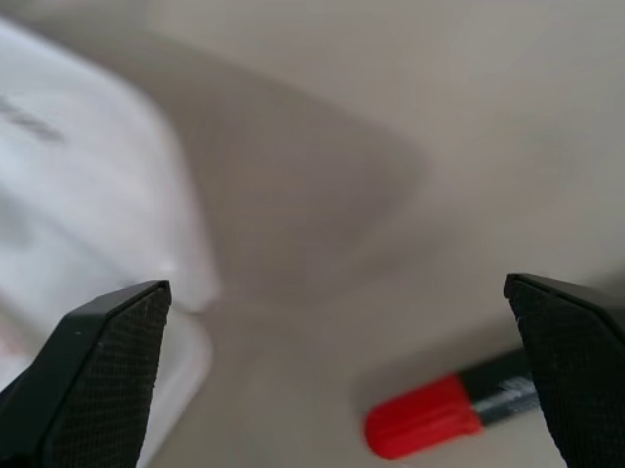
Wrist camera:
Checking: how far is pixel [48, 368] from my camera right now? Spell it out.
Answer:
Six centimetres
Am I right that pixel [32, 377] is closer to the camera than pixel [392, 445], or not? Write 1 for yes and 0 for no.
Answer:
1
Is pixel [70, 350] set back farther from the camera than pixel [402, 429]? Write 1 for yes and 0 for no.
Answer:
0
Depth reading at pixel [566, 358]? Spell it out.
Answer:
Eight centimetres
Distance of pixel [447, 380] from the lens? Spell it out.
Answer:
Fifteen centimetres
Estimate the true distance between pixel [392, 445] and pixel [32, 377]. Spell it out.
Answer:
Eleven centimetres
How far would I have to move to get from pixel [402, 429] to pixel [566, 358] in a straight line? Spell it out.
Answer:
Eight centimetres
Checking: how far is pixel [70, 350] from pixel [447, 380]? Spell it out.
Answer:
Eleven centimetres
